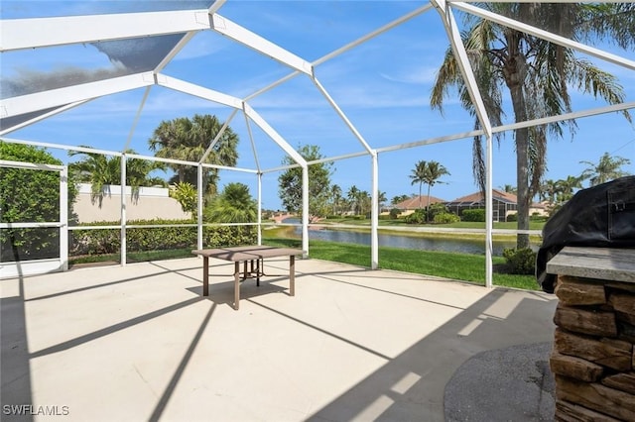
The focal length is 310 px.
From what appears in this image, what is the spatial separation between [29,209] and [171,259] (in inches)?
124

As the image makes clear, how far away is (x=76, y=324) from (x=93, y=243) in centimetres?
639

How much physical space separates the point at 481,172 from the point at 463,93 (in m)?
2.15

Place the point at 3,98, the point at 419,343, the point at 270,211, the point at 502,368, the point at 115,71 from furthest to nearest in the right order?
the point at 270,211, the point at 115,71, the point at 3,98, the point at 419,343, the point at 502,368

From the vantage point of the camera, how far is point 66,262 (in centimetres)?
667

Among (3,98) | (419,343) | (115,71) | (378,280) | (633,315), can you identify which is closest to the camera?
(633,315)

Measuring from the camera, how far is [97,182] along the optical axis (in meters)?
10.0

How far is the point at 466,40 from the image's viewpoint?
757 cm

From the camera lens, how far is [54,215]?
22.3ft

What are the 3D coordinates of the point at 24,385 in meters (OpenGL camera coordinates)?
(-2.12, -1.26, -2.23)

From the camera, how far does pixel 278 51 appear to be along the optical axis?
15.8 ft

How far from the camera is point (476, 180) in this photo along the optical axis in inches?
292

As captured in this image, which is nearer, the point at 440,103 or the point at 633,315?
the point at 633,315

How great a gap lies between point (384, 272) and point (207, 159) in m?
14.1

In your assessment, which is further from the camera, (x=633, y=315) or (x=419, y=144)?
(x=419, y=144)

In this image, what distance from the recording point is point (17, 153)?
6.33 metres

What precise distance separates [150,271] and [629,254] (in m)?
7.21

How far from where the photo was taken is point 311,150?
48.1 feet

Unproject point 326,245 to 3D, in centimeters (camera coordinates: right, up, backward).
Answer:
(37, -135, -1219)

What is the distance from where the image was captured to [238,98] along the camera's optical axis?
6.74m

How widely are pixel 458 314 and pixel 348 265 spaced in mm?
3857

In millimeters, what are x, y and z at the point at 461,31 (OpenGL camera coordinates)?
(3705, 4622, -7934)

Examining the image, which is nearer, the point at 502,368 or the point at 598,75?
the point at 502,368
